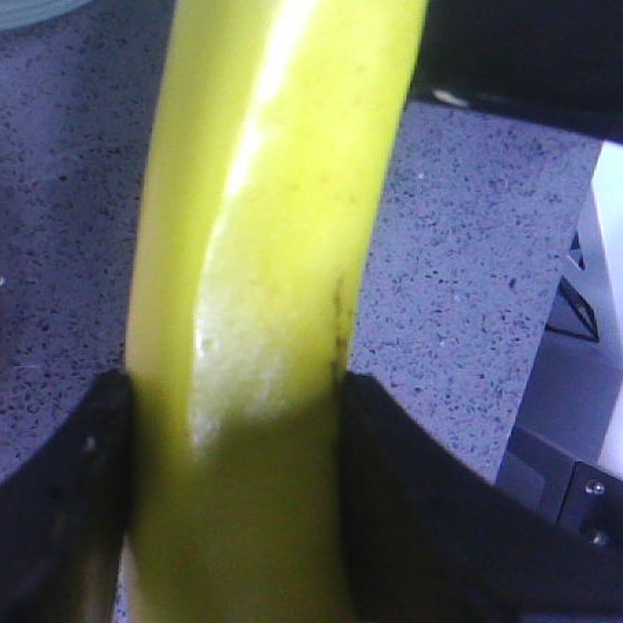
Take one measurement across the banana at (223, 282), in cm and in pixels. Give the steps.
Physical span ≈ 3.9 cm
Endpoints: (134, 271), (355, 300)
Apparent span = √((355 - 134)² + (300 - 271)²) = 223 px
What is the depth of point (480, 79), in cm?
12.3
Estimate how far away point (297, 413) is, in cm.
11.0
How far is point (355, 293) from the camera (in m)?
0.117
